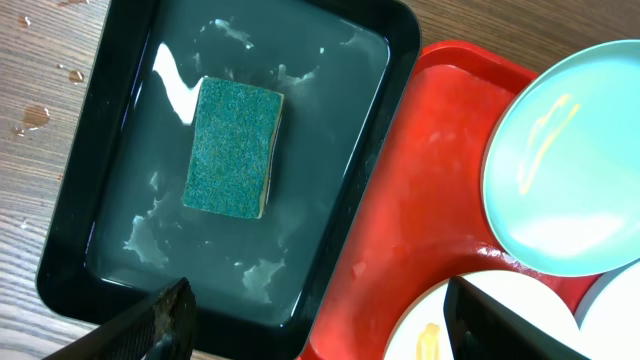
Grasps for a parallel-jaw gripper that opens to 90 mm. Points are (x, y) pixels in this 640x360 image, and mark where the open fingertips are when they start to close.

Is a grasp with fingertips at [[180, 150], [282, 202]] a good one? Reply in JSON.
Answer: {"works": true}

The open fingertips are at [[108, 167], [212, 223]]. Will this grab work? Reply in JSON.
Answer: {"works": false, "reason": "slips"}

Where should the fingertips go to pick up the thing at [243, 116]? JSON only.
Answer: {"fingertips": [[183, 138], [286, 158]]}

